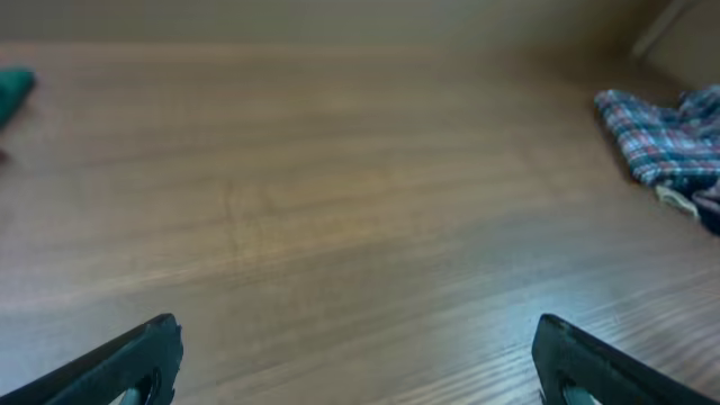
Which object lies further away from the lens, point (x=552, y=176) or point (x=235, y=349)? point (x=552, y=176)
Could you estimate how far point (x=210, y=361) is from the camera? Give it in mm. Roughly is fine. 241
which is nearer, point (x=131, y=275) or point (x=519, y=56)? point (x=131, y=275)
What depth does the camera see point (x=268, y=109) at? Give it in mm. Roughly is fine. 436
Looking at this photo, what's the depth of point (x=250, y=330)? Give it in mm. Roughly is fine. 260
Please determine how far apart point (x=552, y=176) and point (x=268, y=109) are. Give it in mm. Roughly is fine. 360
